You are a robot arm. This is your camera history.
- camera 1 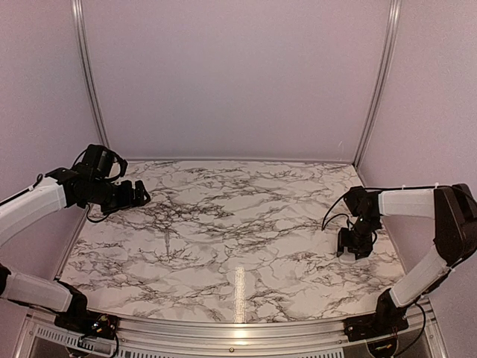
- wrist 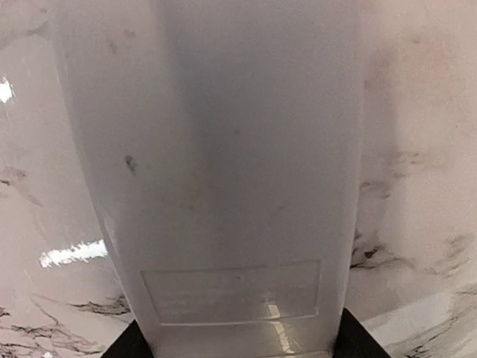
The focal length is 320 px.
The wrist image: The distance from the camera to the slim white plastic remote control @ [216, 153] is 0.055 meters.
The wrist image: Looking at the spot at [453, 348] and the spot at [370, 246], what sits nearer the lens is the spot at [370, 246].
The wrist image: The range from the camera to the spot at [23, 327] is 0.101 meters.
